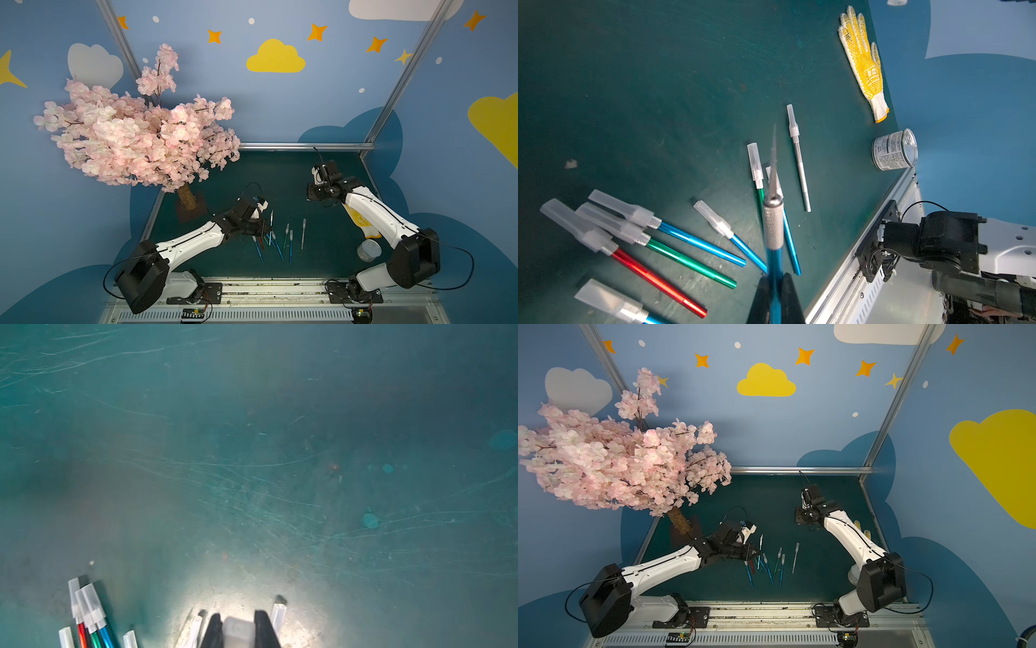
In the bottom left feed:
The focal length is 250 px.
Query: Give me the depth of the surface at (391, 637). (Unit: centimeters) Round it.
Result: I'd estimate 23cm.
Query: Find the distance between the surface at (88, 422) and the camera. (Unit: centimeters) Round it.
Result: 29cm or so.
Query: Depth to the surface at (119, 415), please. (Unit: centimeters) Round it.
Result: It's roughly 28cm from the lens.
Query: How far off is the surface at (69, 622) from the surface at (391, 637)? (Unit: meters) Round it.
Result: roughly 0.35m
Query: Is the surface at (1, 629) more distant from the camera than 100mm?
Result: yes
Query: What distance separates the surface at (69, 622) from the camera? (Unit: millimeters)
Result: Roughly 279mm.
